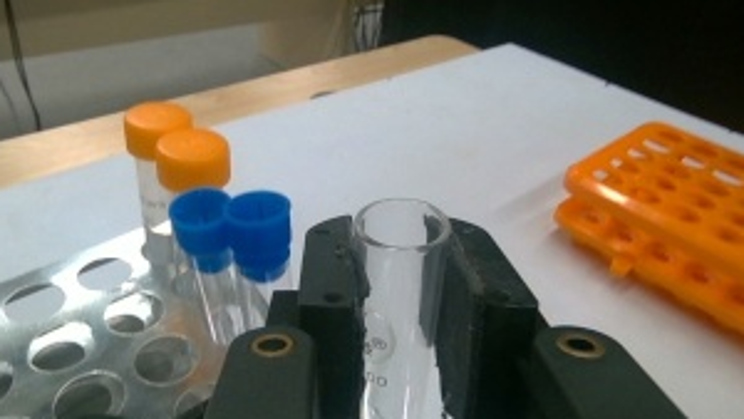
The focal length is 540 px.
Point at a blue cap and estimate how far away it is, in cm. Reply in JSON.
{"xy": [259, 211], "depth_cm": 13.2}
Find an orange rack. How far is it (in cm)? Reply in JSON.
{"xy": [703, 221], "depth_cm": 28.6}
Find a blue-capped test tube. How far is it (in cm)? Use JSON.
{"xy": [197, 209], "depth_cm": 13.7}
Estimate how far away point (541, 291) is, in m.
0.31
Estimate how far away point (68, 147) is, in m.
0.42
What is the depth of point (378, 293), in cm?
9.1
